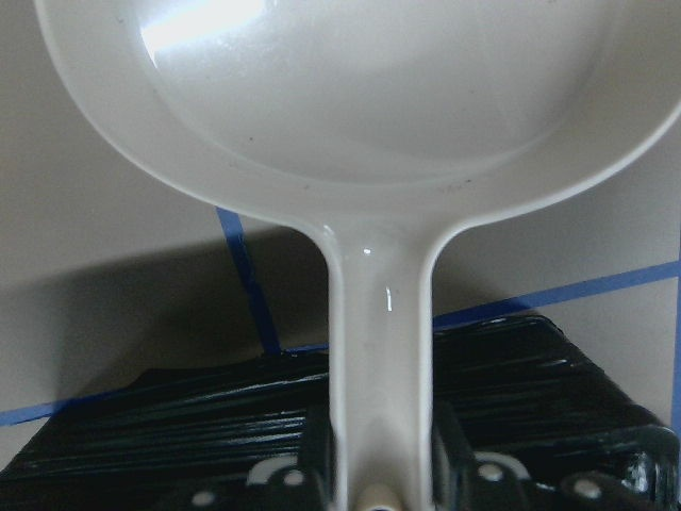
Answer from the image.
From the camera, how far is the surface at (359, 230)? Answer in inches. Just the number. 5.8
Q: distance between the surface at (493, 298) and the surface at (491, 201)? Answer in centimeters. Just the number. 12.3
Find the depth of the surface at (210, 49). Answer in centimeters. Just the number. 19.4
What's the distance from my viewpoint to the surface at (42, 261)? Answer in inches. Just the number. 10.1
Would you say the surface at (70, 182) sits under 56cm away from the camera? Yes
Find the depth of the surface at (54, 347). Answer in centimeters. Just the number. 27.7
